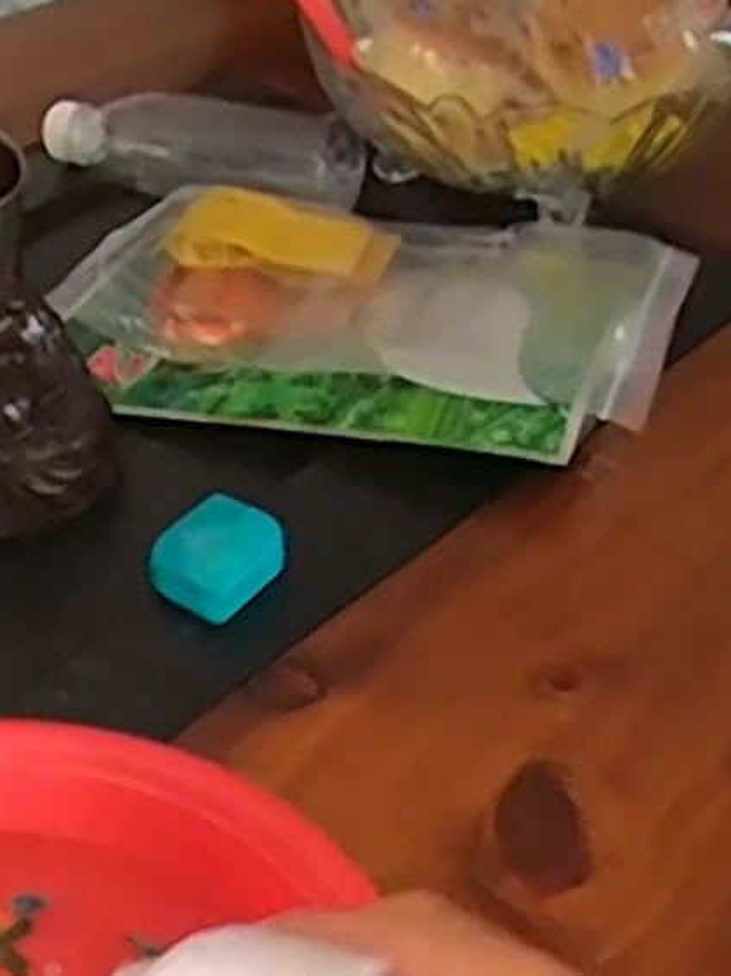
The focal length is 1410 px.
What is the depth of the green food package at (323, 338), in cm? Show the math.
Edge pixels: (50, 292), (666, 359)
Real size: about 27.9 cm
Size in pixels = sqrt((666 - 50)^2 + (359 - 292)^2) = 620 px
Depth = focal length * real size / size in pixels = 1410 * 27.9 / 620 = 63.5 cm
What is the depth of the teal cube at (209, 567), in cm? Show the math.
Edge pixels: (167, 601), (266, 511)
Real size: about 4.9 cm
Size in pixels = sqrt((266 - 167)^2 + (601 - 511)^2) = 134 px
Depth = focal length * real size / size in pixels = 1410 * 4.9 / 134 = 51.6 cm
